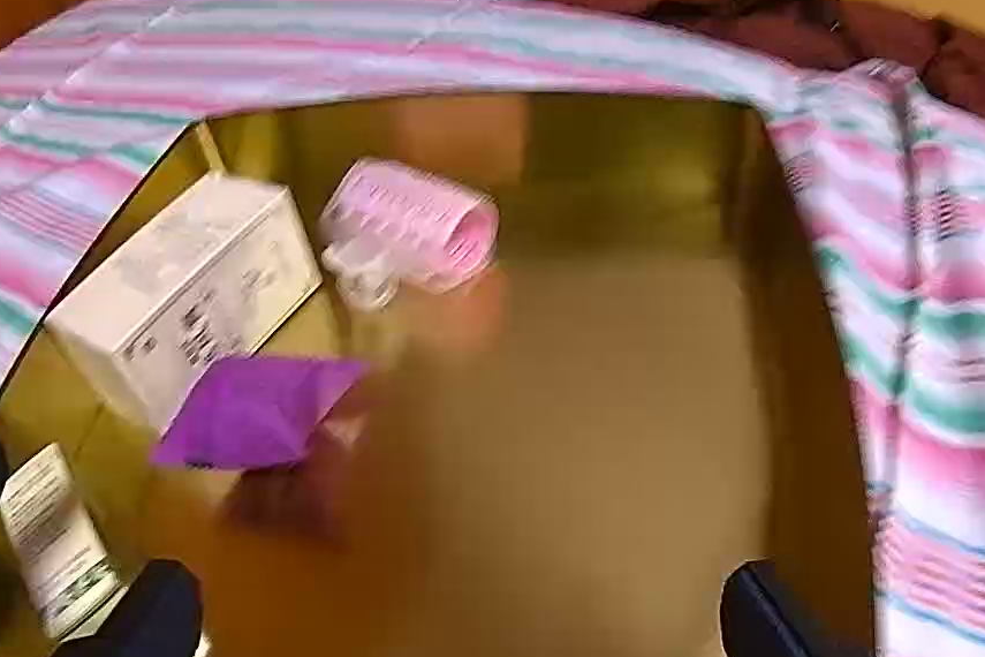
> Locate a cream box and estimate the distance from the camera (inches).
[186, 291], 9.4 inches
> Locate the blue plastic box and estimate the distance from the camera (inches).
can't see any blue plastic box
